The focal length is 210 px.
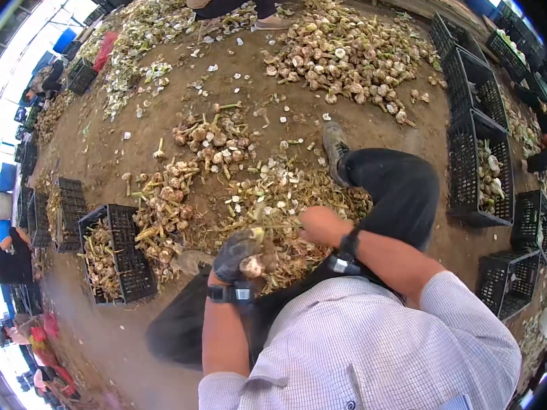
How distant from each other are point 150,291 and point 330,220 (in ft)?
2.78

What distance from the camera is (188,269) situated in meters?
0.75

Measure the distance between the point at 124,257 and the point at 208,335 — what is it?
0.63m

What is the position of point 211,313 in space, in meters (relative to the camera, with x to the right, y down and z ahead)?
(-0.120, 0.210, 0.361)

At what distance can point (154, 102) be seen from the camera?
0.93 metres

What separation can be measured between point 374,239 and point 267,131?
0.65 metres

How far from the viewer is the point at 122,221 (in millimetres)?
747

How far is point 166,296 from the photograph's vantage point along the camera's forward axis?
817mm

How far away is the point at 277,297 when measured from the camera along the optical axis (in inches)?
16.60

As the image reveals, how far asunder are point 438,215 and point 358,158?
0.44 meters

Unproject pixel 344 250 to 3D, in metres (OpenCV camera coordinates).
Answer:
(0.142, 0.089, 0.399)

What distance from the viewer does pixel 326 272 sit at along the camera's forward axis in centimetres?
42.3

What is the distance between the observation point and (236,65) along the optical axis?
86.7 centimetres

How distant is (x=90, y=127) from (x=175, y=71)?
749 mm

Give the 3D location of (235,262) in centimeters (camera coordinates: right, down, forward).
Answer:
(-6.7, 10.2, 36.7)

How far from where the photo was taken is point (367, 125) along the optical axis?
0.78m

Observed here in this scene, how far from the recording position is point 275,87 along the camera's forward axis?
2.778ft
